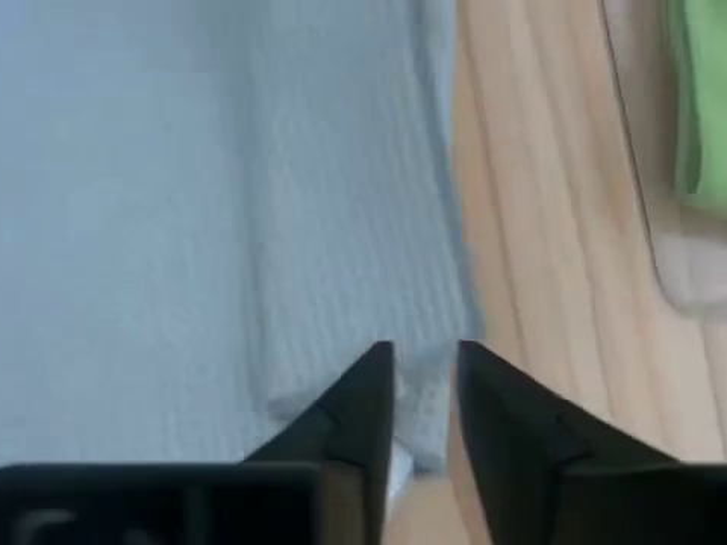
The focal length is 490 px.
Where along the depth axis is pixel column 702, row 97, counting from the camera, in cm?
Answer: Approx. 21.4 centimeters.
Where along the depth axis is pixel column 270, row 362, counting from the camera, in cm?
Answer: Approx. 22.3 centimeters.
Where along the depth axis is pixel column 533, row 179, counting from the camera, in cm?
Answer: Approx. 24.0 centimeters.
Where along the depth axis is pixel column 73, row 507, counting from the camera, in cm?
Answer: Approx. 3.6 centimeters.
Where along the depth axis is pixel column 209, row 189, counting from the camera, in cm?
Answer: Approx. 22.5 centimeters.
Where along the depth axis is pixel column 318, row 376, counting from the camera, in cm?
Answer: Approx. 22.5 centimeters.
